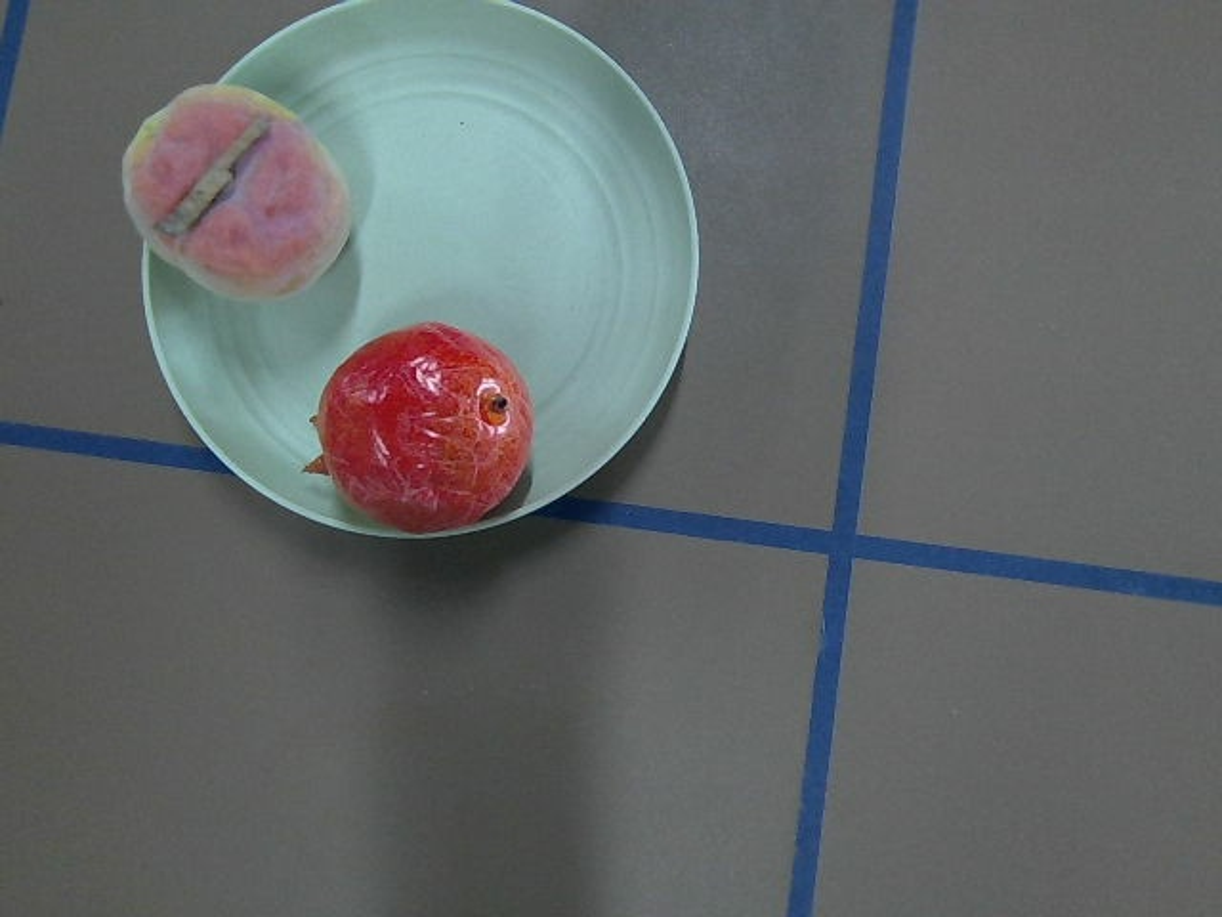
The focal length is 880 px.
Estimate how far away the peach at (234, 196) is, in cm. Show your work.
Physical size: about 7.2 cm
Edge pixels: (185, 270), (292, 113)
Size in the image = sqrt((292 - 185)^2 + (270 - 113)^2) = 190 px
Depth = focal length * physical size / size in the image = 880 * 7.2 / 190 = 33.3 cm
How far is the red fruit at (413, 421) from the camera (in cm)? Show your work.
Physical size: about 7.7 cm
Edge pixels: (331, 380), (520, 474)
Size in the image = sqrt((520 - 331)^2 + (474 - 380)^2) = 211 px
Depth = focal length * physical size / size in the image = 880 * 7.7 / 211 = 32.1 cm
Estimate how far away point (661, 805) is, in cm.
37.5
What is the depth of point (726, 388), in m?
0.39
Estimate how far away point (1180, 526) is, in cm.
37.8
